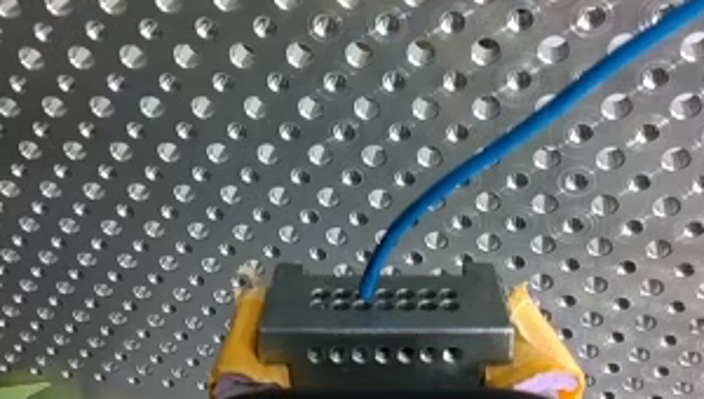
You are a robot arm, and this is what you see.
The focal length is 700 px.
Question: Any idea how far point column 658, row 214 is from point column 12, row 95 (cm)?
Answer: Roughly 23.9 centimeters.

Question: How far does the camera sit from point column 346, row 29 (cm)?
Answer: Its depth is about 22.4 centimeters.

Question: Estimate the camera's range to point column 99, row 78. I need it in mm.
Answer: The camera is 257 millimeters from point column 99, row 78.

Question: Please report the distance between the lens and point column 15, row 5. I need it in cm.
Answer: Depth: 24.7 centimeters.

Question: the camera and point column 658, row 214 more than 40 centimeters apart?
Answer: no

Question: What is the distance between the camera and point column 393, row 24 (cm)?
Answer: Roughly 22.2 centimeters from the viewpoint.

